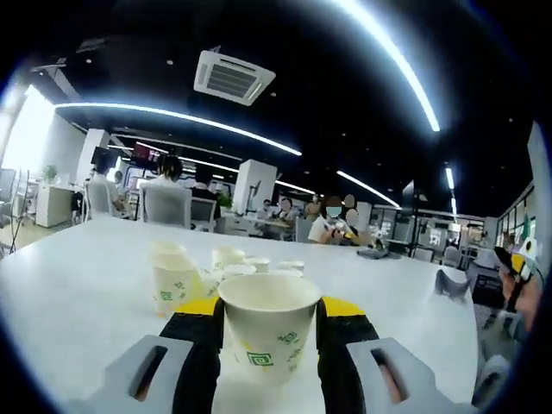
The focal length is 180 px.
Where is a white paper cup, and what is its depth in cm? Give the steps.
Position in the image: (261, 263)
Edges: (245, 262), (268, 265)
Size in the image = sqrt((268 - 245)**2 + (265 - 262)**2) = 23 px
Real size ~ 4.3 cm
Distance = focal length * real size / size in the image = 180 * 4.3 / 23 = 33.7 cm
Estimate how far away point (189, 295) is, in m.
0.23
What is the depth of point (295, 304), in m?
0.12
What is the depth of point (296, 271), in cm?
31.2
